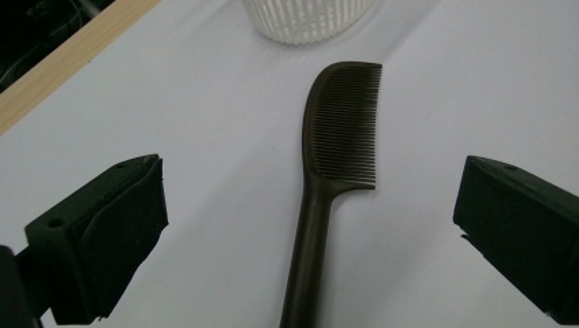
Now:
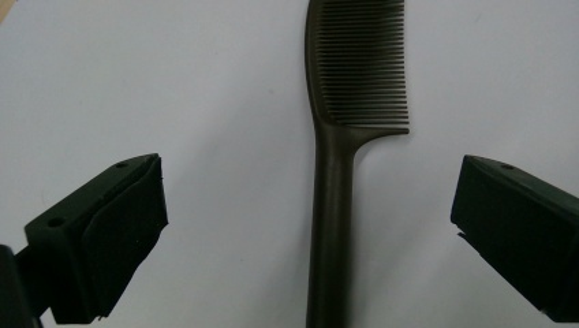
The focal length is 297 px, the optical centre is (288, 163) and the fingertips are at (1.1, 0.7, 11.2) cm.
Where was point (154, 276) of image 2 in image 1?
[146, 292]
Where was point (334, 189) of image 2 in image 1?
[314, 224]
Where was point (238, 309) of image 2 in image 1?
out of view
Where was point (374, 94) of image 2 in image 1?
[351, 158]
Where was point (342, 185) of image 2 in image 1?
[320, 221]
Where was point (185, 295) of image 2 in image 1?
[171, 312]
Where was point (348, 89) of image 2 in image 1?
[332, 152]
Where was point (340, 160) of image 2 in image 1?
[321, 202]
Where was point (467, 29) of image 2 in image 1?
[421, 123]
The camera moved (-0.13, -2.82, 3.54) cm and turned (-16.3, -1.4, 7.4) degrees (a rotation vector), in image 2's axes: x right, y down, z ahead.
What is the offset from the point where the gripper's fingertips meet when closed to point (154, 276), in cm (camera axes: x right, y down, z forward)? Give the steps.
Same point in image 1: (146, 292)
Lens distortion: small
Corrected for the turn = (146, 292) rotated by (16.3, 1.4, -7.4) degrees = (177, 215)
Shift in y = 215 − 276 = -61 px
Pixels from centre = 215 − 163 = 52 px
Depth = (focal length × move down − pixels from centre × move ahead) / shift = (297 × (-2.82) − 52 × 3.54) / (-61) = (-837.54 − 184.08) / (-61) = -1021.62 / (-61) = 16.7 cm
Right of the camera = (x − centre x) × depth / focal length = (154 − 288) × 16.7 / 297 = -7.5 cm
Down from the camera = (y − centre y) × depth / focal length = (276 − 163) × 16.7 / 297 = 6.4 cm
Offset = (right, down, depth) − fingertips = (-7.5, 6.4, 16.7) − (1.1, 0.7, 11.2) = (-8.6, 5.7, 5.5) cm
Between the fingers? no
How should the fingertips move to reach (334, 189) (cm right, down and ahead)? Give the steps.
Same point in image 1: (314, 224)
Lens distortion: small
Corrected for the turn = (314, 224) rotated by (16.3, 1.4, -7.4) degrees = (323, 135)
Shift in y = 135 − 189 = -54 px
Pixels from centre = 135 − 163 = -28 px
Depth = (focal length × move down − pixels from centre × move ahead) / shift = (297 × (-2.82) − (-28) × 3.54) / (-54) = (-837.54 − (-99.12)) / (-54) = -738.42 / (-54) = 13.7 cm
Right of the camera = (x − centre x) × depth / focal length = (334 − 288) × 13.7 / 297 = 2.1 cm
Down from the camera = (y − centre y) × depth / focal length = (189 − 163) × 13.7 / 297 = 1.2 cm
Offset = (right, down, depth) − fingertips = (2.1, 1.2, 13.7) − (1.1, 0.7, 11.2) = (1.0, 0.5, 2.5) cm
Between the fingers? no
